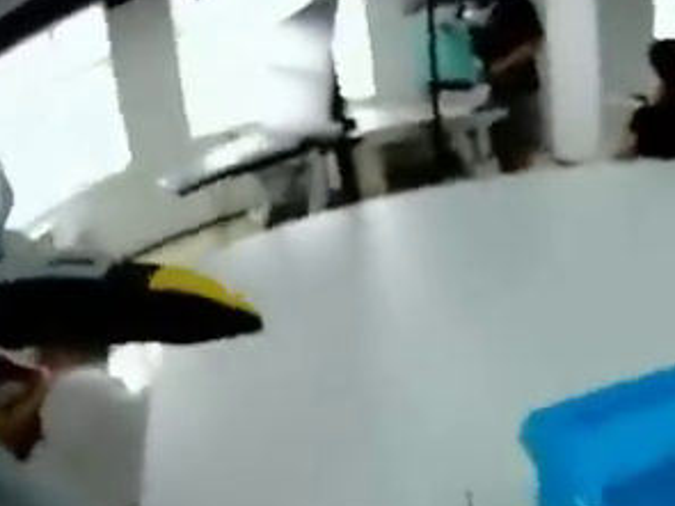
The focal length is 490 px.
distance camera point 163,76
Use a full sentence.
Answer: Measured from the camera, point 163,76 is 373 cm away.
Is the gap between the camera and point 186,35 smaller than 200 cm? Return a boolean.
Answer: false
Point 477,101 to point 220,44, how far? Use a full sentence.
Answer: The distance separating point 477,101 and point 220,44 is roughly 249 cm.
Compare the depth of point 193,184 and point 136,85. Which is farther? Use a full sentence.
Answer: Between point 193,184 and point 136,85, the one lying at greater depth is point 136,85.
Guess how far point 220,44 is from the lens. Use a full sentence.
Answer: The z-distance from the camera to point 220,44 is 376 cm.
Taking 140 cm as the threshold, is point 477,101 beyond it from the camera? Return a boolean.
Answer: true
